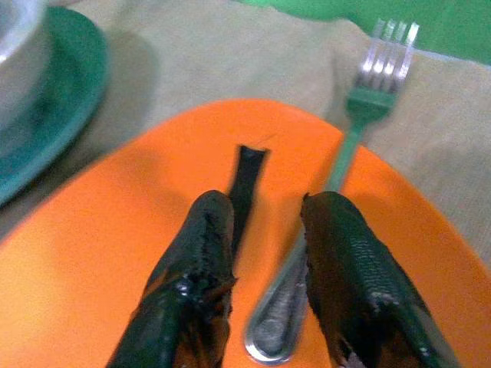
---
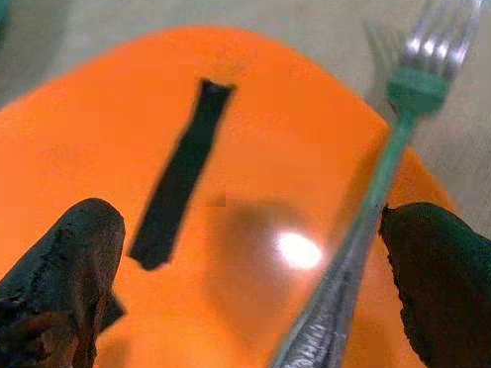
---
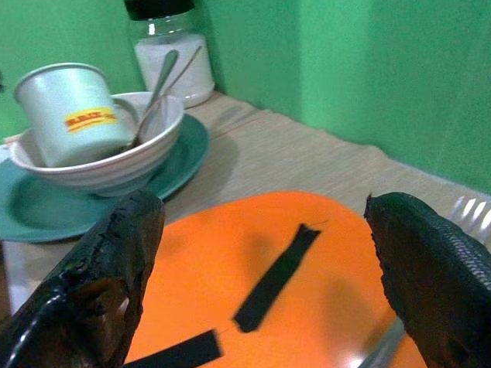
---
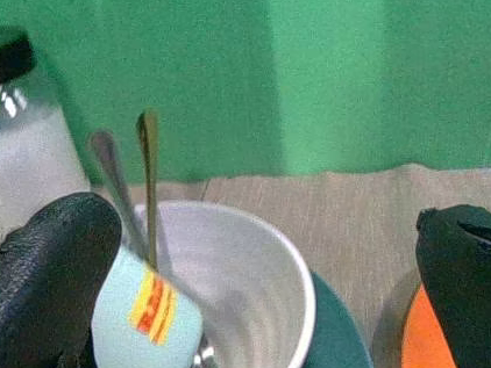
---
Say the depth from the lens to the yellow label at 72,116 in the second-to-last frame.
25cm

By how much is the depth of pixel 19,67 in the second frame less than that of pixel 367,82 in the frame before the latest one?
6cm

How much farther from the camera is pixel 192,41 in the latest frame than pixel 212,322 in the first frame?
28cm

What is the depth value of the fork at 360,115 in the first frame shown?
16cm

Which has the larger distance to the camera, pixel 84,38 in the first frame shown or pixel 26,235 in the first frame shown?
pixel 84,38 in the first frame shown

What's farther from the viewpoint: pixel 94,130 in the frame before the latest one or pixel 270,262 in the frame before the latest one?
pixel 94,130 in the frame before the latest one

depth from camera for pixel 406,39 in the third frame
23cm

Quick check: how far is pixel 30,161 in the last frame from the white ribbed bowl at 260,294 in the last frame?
19cm

